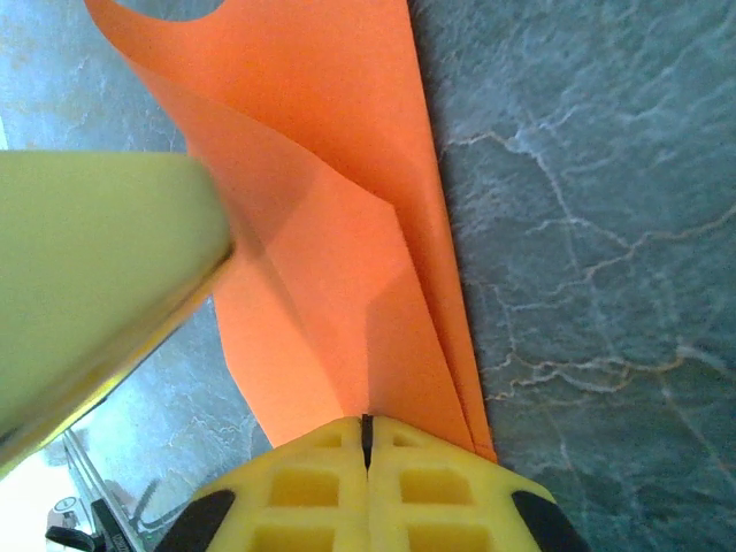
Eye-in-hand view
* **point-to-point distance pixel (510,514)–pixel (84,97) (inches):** 10.0
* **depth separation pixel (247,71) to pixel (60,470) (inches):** 19.5
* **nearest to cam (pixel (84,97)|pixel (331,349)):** pixel (331,349)
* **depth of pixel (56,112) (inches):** 10.7
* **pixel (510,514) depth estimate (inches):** 2.3
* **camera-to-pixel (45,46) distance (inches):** 10.3
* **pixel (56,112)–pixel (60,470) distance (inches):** 21.1
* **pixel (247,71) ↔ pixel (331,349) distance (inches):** 2.5
